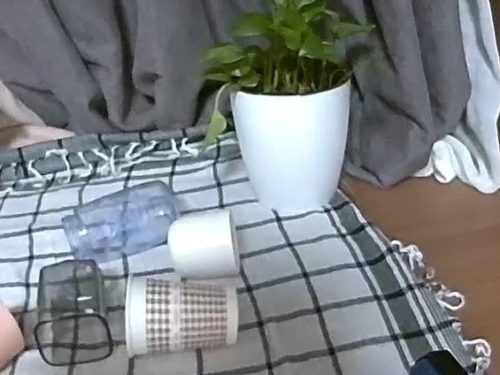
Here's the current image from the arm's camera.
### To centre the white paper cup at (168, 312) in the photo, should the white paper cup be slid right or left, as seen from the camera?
right

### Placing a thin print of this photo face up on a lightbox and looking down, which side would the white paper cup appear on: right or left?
left

